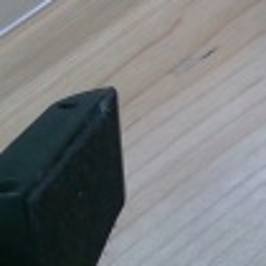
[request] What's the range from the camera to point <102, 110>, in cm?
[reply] around 9.9cm
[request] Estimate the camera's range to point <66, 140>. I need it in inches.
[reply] around 3.5in
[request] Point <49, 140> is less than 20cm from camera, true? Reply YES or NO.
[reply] YES
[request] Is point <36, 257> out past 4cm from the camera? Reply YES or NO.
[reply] YES
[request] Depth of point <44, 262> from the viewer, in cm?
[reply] around 7.8cm
